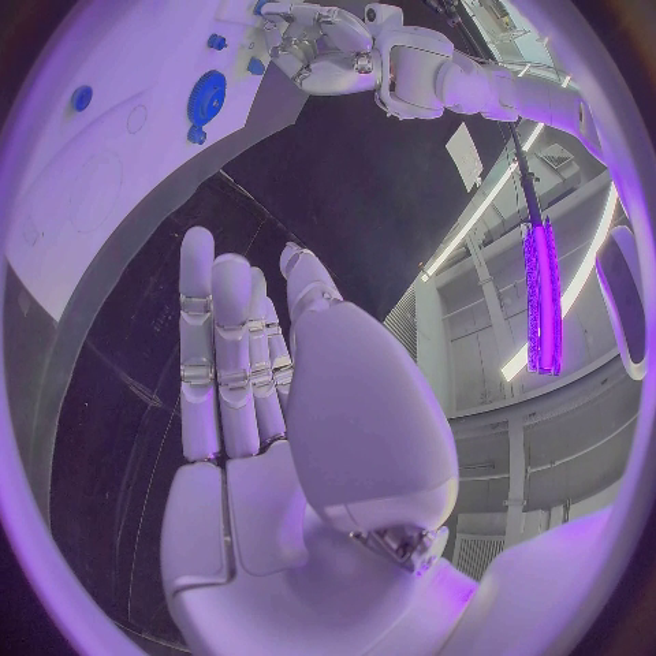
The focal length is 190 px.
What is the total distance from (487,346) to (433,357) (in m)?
1.01

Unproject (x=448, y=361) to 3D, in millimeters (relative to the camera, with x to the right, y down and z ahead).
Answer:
(1821, 399, 2281)

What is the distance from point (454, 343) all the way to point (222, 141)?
3.17 m

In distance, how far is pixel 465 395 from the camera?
6.614 feet

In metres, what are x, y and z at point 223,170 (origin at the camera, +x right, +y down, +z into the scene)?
(-0.498, -0.632, 0.723)

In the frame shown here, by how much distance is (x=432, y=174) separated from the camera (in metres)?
0.82

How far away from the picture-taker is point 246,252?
2.484ft

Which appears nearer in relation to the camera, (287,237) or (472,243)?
(287,237)

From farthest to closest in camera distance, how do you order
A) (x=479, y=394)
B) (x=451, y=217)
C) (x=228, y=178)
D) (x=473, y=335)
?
(x=473, y=335)
(x=479, y=394)
(x=451, y=217)
(x=228, y=178)

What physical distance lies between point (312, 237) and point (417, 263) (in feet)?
2.22

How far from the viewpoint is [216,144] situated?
0.743 ft

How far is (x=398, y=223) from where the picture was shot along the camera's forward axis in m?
0.95

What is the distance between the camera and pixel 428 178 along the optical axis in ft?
2.73

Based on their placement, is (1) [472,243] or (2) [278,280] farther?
(1) [472,243]

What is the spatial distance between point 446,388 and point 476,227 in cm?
227.0

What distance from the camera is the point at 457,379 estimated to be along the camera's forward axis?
2.20 m

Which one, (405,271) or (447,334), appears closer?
(405,271)

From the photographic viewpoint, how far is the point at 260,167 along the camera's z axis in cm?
75.9

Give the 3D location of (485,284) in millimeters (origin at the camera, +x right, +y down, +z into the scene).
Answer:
(2079, -429, 1786)

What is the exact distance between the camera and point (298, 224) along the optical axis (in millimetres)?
917

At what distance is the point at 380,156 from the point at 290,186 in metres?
0.49

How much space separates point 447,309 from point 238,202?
10.190 feet

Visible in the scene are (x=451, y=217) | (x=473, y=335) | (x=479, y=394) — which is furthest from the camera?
(x=473, y=335)
